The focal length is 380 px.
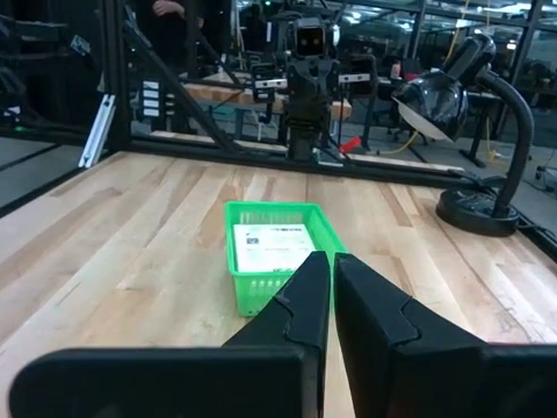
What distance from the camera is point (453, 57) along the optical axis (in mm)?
561

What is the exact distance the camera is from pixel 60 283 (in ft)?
1.215

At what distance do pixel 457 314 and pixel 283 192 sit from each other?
34.8 centimetres

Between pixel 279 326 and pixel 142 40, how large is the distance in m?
0.740

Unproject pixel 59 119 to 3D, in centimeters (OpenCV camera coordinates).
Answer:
(-45.2, -18.7, 80.4)

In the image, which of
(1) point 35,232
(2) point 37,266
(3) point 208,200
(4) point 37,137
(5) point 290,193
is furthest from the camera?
(4) point 37,137

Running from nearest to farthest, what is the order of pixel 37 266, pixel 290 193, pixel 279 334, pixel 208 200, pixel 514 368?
pixel 514 368, pixel 279 334, pixel 37 266, pixel 208 200, pixel 290 193

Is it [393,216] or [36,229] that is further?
[393,216]

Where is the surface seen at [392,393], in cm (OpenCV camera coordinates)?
(1.9, 3.0, 6.1)

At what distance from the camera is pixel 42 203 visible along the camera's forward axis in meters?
0.518

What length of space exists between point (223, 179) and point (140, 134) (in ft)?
0.786

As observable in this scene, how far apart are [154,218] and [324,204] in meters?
0.260

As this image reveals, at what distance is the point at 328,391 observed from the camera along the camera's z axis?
28.0cm

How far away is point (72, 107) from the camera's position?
79.5 cm

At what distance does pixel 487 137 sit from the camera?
13.929 feet

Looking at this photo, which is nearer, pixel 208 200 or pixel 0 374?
pixel 0 374

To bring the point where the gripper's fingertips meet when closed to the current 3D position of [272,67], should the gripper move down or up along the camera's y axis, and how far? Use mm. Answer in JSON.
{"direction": "up", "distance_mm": 230}

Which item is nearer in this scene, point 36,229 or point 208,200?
point 36,229

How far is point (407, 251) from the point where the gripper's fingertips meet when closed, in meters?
0.415

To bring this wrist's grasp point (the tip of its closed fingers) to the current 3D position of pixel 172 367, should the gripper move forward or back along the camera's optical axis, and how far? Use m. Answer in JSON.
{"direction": "back", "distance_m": 0.074}

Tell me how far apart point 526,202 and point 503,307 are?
334.9 centimetres

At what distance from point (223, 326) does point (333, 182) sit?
0.435 metres

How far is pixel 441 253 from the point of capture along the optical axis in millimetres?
493

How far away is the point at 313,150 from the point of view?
2.468 feet

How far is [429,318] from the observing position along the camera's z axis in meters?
0.066

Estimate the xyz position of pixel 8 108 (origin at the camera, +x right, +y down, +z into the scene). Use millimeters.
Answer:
(-528, -197, 766)

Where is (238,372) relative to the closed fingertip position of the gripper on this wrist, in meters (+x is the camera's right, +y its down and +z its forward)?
(-0.021, -0.003, -0.074)
